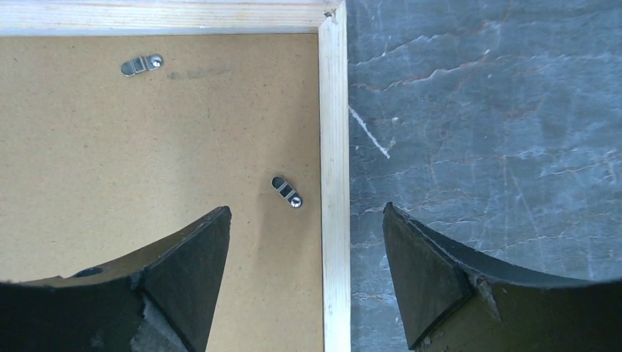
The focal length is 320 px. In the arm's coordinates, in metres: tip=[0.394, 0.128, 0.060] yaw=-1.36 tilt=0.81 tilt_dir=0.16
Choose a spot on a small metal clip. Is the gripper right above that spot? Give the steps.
Small metal clip: at (141, 64)
Going straight down, the gripper lands at: (302, 199)
Error right in the picture ≈ -0.091 m
Error up in the picture ≈ 0.078 m
Picture right, in the arm's axes = (cos(yaw), sin(yaw)) = (cos(-1.36), sin(-1.36)) = (0.209, -0.978)
Picture up, in the arm's axes = (-sin(yaw), cos(yaw)) = (0.978, 0.209)
Move = error right × picture right + error up × picture up = -0.091 × (0.209, -0.978) + 0.078 × (0.978, 0.209) = (0.057, 0.105) m
Target = tip + move = (0.394, 0.128) + (0.057, 0.105) = (0.451, 0.233) m
Distance to move = √(0.057² + 0.105²) = 0.119 m
Lined up (within 0.02 m)? 0.119 ≥ 0.02, so no
